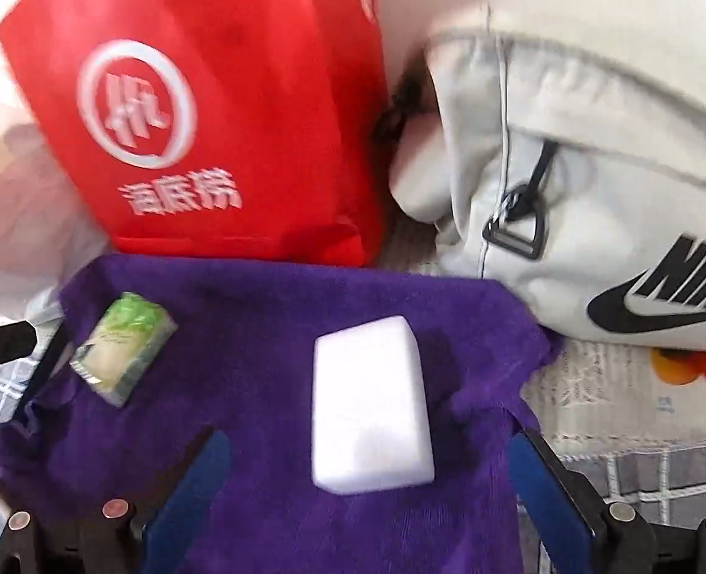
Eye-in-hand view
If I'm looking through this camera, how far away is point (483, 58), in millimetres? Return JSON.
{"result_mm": 145}
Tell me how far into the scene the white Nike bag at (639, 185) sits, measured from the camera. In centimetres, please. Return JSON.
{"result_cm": 13.5}
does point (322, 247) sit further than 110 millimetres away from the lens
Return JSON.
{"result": true}
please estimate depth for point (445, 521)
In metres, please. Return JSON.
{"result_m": 0.143}
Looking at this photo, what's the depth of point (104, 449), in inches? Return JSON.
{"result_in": 7.9}
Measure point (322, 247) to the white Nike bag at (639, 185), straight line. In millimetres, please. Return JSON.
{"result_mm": 180}
